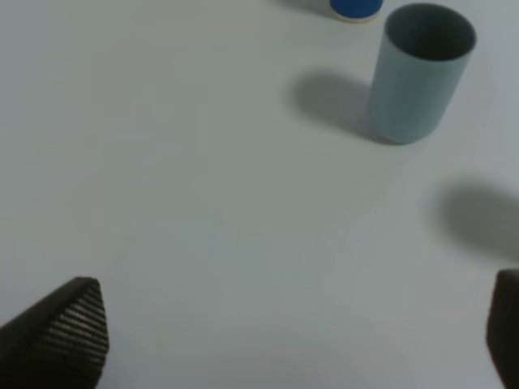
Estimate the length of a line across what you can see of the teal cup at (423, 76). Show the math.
Real size ≈ 6.7 cm
Endpoints: (378, 55), (454, 90)
Apparent size = √((454 − 378)² + (90 − 55)²) = 84 px
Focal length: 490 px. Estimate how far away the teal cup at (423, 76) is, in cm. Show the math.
Distance from the camera = focal length × real size / apparent size = 490 × 6.7 / 84 = 39.1 cm
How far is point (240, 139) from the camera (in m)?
0.442
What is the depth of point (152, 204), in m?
0.406
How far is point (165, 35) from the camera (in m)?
0.517
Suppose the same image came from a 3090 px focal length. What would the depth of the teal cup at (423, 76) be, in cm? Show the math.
Distance from the camera = focal length × real size / apparent size = 3090 × 6.7 / 84 = 246.5 cm
